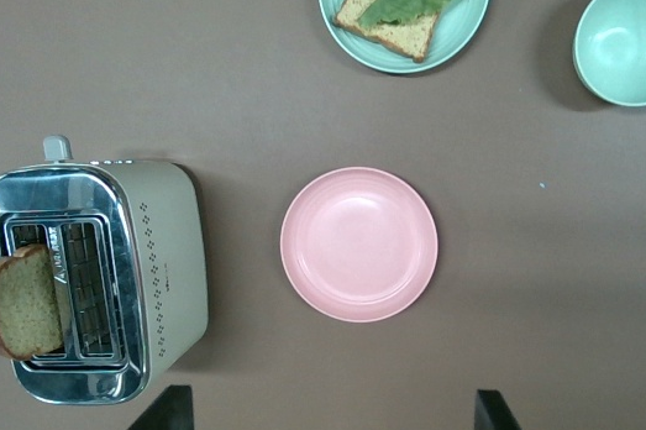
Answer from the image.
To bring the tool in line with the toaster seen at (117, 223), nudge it left.
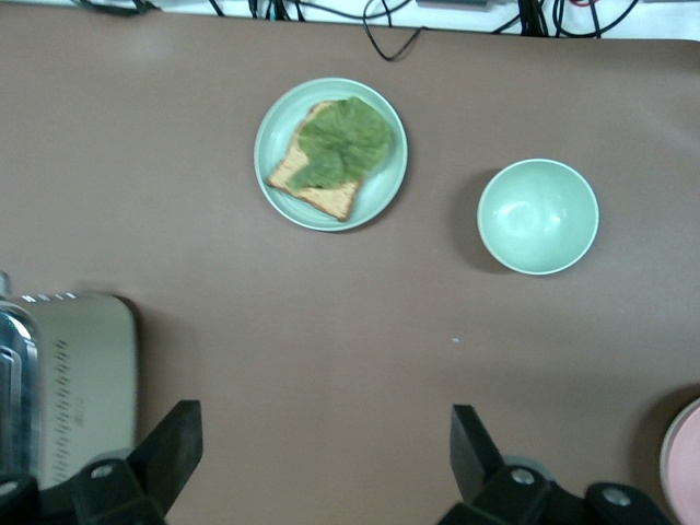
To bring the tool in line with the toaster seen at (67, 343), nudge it left.
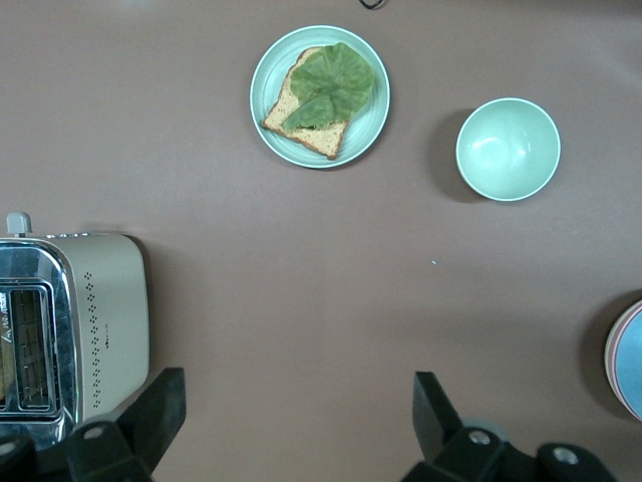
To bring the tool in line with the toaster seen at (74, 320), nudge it left.
